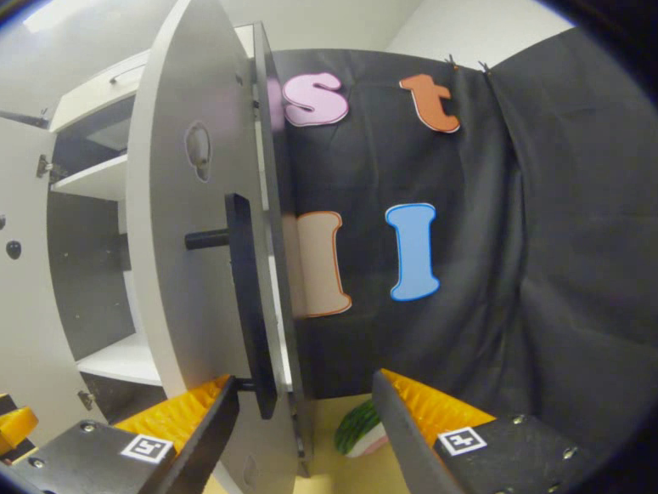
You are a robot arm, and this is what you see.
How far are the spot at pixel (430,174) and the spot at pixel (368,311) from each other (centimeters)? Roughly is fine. 47cm
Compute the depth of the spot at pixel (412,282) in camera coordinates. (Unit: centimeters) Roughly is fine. 72cm
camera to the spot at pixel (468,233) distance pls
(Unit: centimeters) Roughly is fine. 71cm
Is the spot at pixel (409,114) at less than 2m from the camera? yes
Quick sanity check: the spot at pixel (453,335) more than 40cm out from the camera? yes
